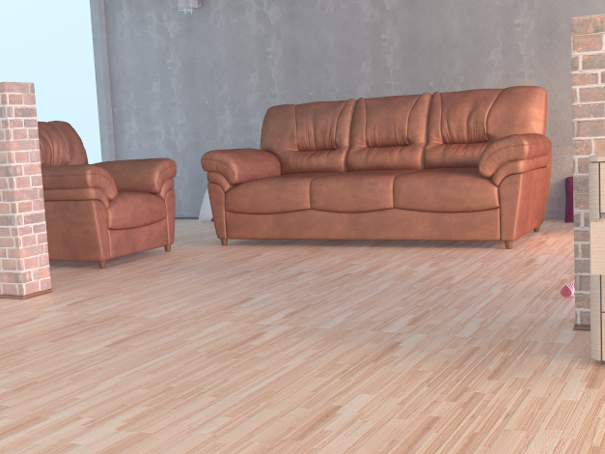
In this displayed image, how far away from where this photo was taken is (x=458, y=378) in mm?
2499

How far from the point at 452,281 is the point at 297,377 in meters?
1.66

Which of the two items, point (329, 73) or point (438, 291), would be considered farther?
point (329, 73)

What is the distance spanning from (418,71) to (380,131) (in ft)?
3.74

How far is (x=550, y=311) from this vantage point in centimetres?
333

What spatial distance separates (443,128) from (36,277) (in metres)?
2.92

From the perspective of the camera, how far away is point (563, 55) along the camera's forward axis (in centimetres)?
642

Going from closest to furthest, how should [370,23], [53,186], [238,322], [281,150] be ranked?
[238,322], [53,186], [281,150], [370,23]

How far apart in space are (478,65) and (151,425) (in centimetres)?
514

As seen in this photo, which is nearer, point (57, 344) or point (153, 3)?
point (57, 344)

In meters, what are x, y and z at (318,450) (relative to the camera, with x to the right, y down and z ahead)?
(0.04, 0.51, 1.97)

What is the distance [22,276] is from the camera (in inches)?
162

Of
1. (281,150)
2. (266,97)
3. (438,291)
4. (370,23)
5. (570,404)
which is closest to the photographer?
(570,404)

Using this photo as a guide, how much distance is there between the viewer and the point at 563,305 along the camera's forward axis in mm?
3422

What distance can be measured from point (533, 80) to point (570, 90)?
0.92 feet

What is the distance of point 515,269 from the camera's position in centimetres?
431

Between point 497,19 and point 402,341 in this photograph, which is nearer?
point 402,341

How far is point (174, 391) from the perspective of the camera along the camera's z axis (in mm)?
2477

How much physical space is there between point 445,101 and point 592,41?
2.99 metres

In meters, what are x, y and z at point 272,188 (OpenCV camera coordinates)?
(-0.20, -0.25, 5.60)

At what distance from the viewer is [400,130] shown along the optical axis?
5.93 m

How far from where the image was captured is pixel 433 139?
583cm

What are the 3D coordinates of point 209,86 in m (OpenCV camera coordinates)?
(-0.84, -1.27, 7.75)
